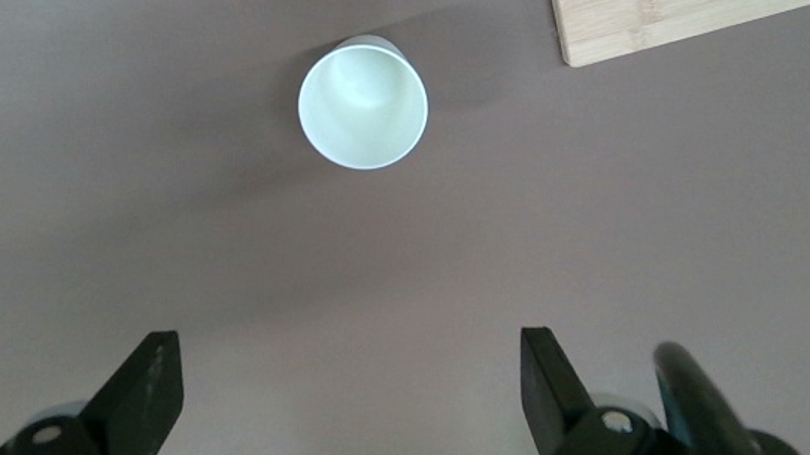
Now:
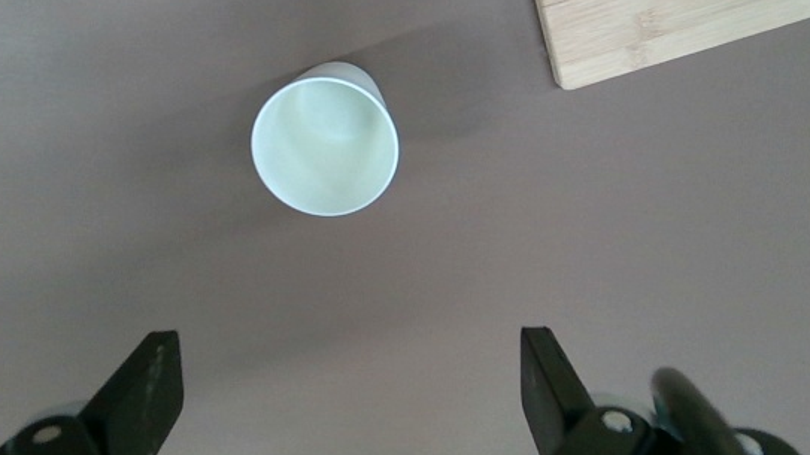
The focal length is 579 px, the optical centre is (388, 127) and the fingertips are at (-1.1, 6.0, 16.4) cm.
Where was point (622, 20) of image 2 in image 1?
[626, 5]
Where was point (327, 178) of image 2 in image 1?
[361, 136]
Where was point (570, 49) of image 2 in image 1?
[578, 31]
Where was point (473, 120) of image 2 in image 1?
[490, 91]
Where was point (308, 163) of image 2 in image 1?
[344, 123]
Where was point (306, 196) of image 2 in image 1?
[342, 151]
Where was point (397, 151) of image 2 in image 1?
[426, 114]
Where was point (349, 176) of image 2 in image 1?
[381, 136]
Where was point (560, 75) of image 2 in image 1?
[568, 53]
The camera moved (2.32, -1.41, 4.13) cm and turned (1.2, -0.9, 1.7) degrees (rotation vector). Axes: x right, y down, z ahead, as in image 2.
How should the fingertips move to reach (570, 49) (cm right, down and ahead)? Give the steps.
Match in image 1: (578, 31)
Lens distortion: small
Corrected for the turn = (578, 31) rotated by (-1.2, 0.9, -1.7) degrees = (585, 37)
Disparity in x = 585 − 570 = 15 px
Pixels from centre = 585 − 388 = 197 px
Depth = (focal length × move right − pixels from centre × move ahead) ÷ disparity = (579 × 2.32 − 197 × 4.13) ÷ 15 = (1343.28 − 813.61) ÷ 15 = 529.67 ÷ 15 = 35.3 cm
Right of the camera = (x − centre x) × depth ÷ focal length = (570 − 388) × 35.3 ÷ 579 = 11.1 cm
Down from the camera = (y − centre y) × depth ÷ focal length = (49 − 127) × 35.3 ÷ 579 = -4.8 cm
Offset = (right, down, depth) − fingertips = (11.1, -4.8, 35.3) − (-1.1, 6.0, 16.4) = (12.2, -10.8, 18.9) cm
Between the fingers? no
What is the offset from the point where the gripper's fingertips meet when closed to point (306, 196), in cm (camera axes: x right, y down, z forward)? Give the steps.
Match in image 1: (342, 151)
Lens distortion: small
Corrected for the turn = (342, 151) rotated by (-1.2, 0.9, -1.7) degrees = (352, 164)
Disparity in x = 352 − 306 = 46 px
Pixels from centre = 352 − 388 = -36 px
Depth = (focal length × move right − pixels from centre × move ahead) ÷ disparity = (579 × 2.32 − (-36) × 4.13) ÷ 46 = (1343.28 − (-148.68)) ÷ 46 = 1491.96 ÷ 46 = 32.4 cm
Right of the camera = (x − centre x) × depth ÷ focal length = (306 − 388) × 32.4 ÷ 579 = -4.6 cm
Down from the camera = (y − centre y) × depth ÷ focal length = (196 − 127) × 32.4 ÷ 579 = 3.9 cm
Offset = (right, down, depth) − fingertips = (-4.6, 3.9, 32.4) − (-1.1, 6.0, 16.4) = (-3.5, -2.1, 16.0) cm
Between the fingers? no
